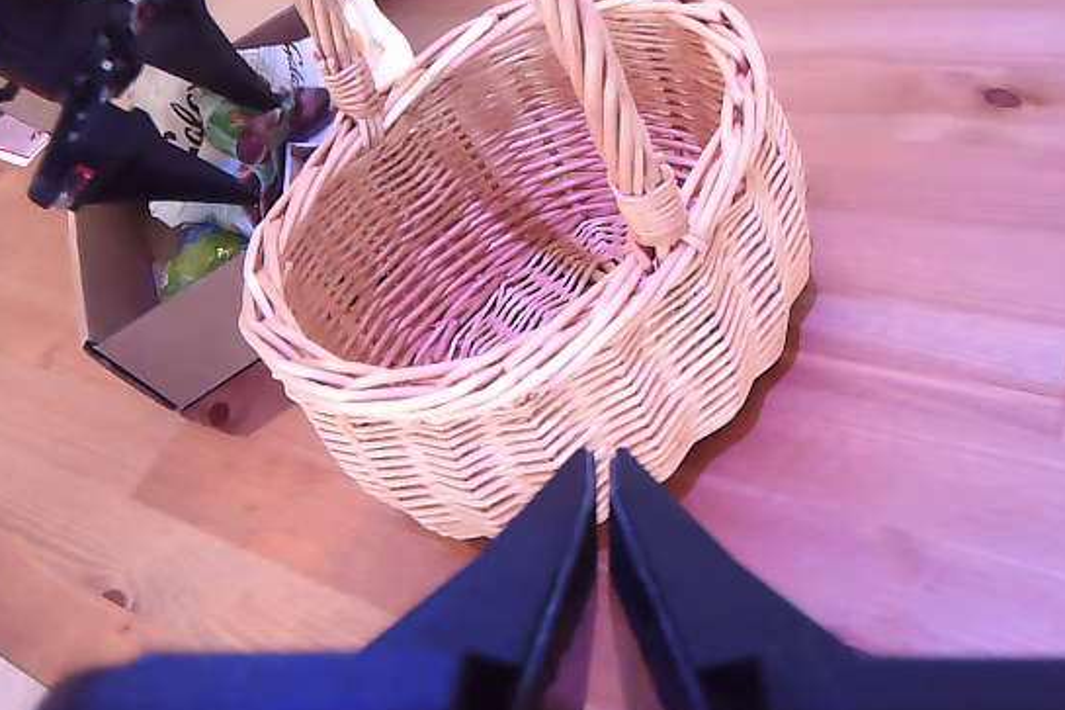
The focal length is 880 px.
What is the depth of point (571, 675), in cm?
10.0
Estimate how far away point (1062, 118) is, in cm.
39.4
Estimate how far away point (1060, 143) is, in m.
0.39
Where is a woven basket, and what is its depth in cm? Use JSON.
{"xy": [536, 268], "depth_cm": 43.1}
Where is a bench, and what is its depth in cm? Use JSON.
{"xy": [966, 208], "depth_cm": 38.3}
